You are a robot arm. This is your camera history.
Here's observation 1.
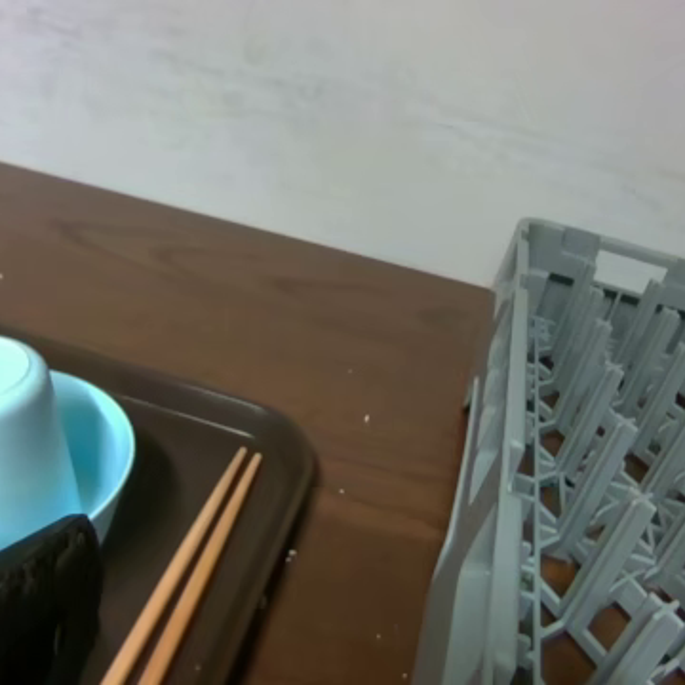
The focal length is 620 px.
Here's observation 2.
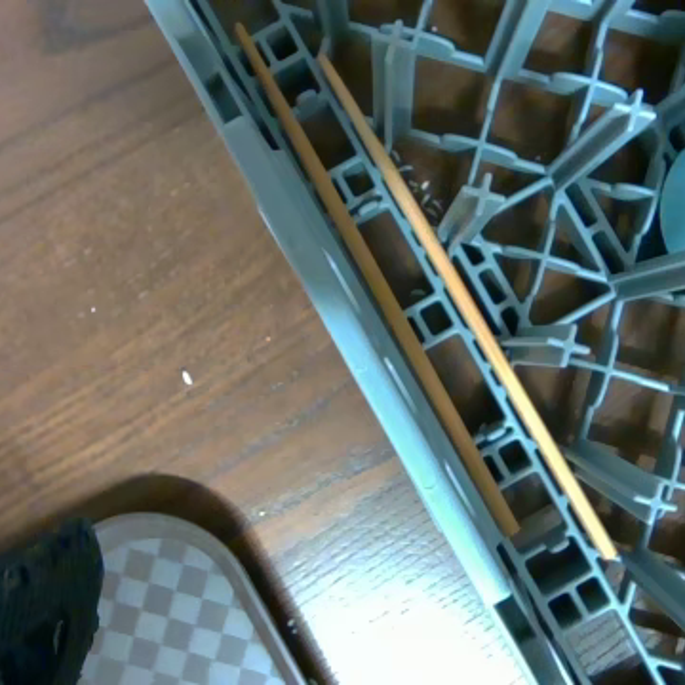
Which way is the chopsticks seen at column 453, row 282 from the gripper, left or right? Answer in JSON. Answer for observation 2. {"value": "right"}
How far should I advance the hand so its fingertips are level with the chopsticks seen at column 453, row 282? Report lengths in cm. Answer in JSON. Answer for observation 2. {"value_cm": 16.9}
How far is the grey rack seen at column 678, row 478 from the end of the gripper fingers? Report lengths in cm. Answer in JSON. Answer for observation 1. {"value_cm": 32.0}
